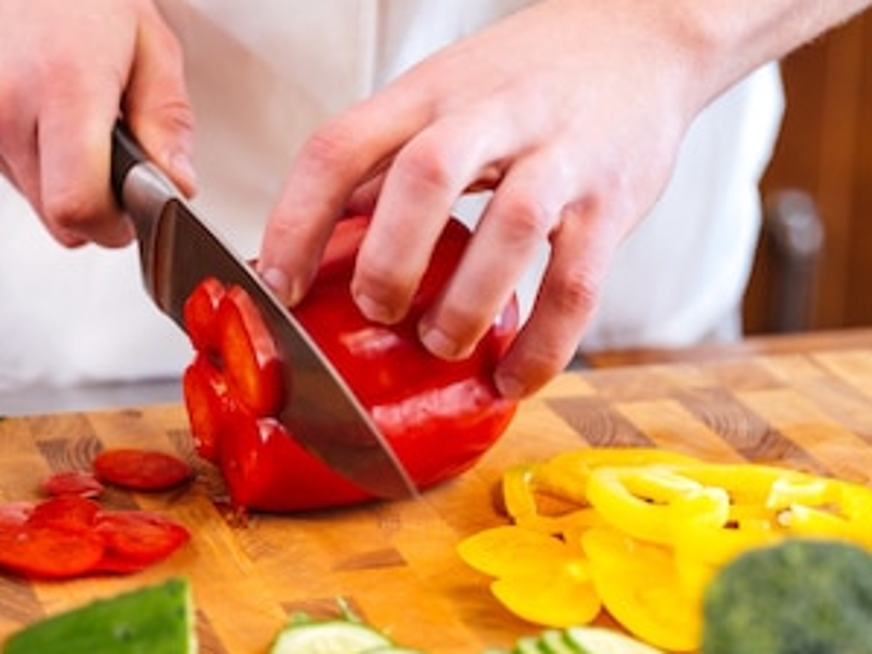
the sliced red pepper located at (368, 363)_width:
86 millimetres
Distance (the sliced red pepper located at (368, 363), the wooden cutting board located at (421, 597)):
90 millimetres
